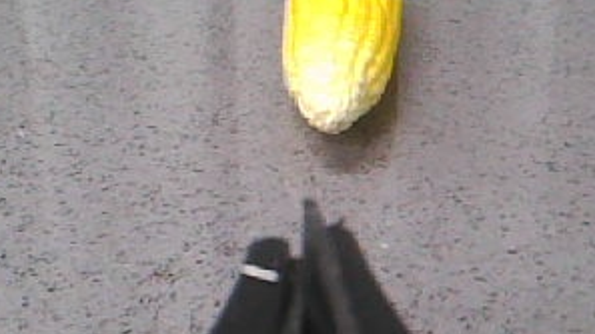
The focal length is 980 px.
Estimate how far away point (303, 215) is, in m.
0.314
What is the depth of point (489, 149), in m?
0.356
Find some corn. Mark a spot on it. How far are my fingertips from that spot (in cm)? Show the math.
Where the fingertips would meet: at (313, 309), depth ≈ 11.7 cm
Corn: at (343, 21), depth ≈ 36.8 cm
Forward = object depth − fingertip depth = 36.8 − 11.7 = 25.1 cm
Right of the fingertips ≈ 1.8 cm
Down from the fingertips ≈ -3.9 cm
Distance = √(forward² + right² + down²) = √(25.1² + 1.8² + (-3.9)²) = 25.5 cm
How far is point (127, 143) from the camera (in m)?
0.362
